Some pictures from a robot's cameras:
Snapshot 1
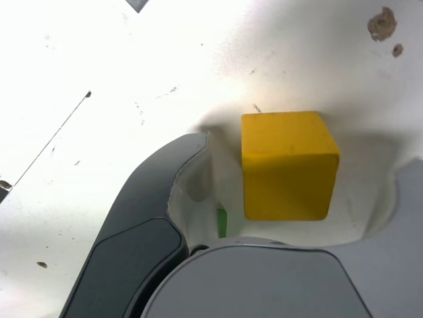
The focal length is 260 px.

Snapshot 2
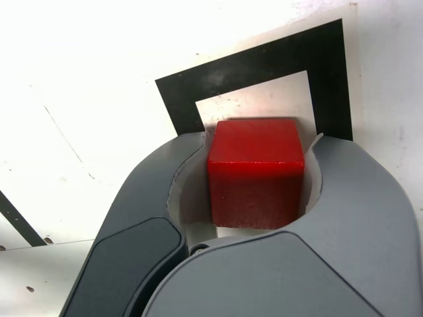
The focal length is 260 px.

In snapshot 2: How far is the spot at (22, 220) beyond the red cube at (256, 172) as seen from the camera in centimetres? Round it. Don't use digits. twelve centimetres
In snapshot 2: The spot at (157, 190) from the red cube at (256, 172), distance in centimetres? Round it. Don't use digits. four centimetres
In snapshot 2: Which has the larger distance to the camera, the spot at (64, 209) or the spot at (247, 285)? the spot at (64, 209)
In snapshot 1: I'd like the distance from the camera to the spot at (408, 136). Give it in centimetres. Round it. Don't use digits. fourteen centimetres
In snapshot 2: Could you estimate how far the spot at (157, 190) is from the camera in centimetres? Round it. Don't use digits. nine centimetres
